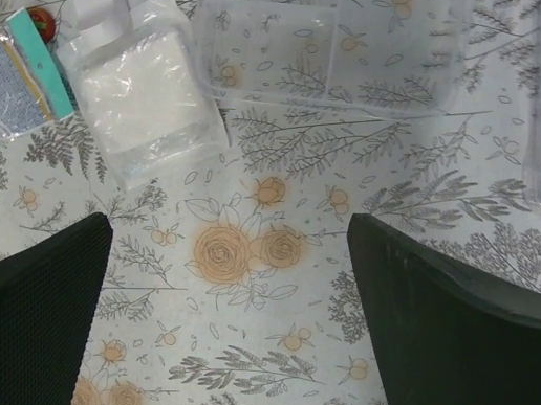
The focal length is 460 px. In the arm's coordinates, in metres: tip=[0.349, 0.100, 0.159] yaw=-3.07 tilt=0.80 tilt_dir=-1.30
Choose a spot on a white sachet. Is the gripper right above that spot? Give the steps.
White sachet: pixel (144, 102)
Spot straight below the gripper: (280, 171)
Gap right in the image ≈ -0.087 m
Gap up in the image ≈ 0.046 m
Image right, in the arm's axes = (cos(yaw), sin(yaw)) = (cos(-3.07), sin(-3.07)) = (-0.997, -0.072)
Image up, in the arm's axes = (-sin(yaw), cos(yaw)) = (0.072, -0.997)
Move = gap right × image right + gap up × image up = -0.087 × (-0.997, -0.072) + 0.046 × (0.072, -0.997) = (0.090, -0.040) m
New position = tip + move = (0.349, 0.100) + (0.090, -0.040) = (0.439, 0.060) m
Distance to move = √(0.090² + (-0.040)²) = 0.098 m
Lined up (within 0.02 m)? 0.098 ≥ 0.02, so no
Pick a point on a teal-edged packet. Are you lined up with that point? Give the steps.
Teal-edged packet: pixel (19, 82)
Spot straight below the gripper: (280, 171)
Gap right in the image ≈ -0.184 m
Gap up in the image ≈ 0.062 m
Image right, in the arm's axes = (cos(yaw), sin(yaw)) = (cos(-3.07), sin(-3.07)) = (-0.997, -0.072)
Image up, in the arm's axes = (-sin(yaw), cos(yaw)) = (0.072, -0.997)
Move = gap right × image right + gap up × image up = -0.184 × (-0.997, -0.072) + 0.062 × (0.072, -0.997) = (0.188, -0.049) m
New position = tip + move = (0.349, 0.100) + (0.188, -0.049) = (0.537, 0.051) m
Distance to move = √(0.188² + (-0.049)²) = 0.194 m
Lined up (within 0.02 m)? 0.194 ≥ 0.02, so no
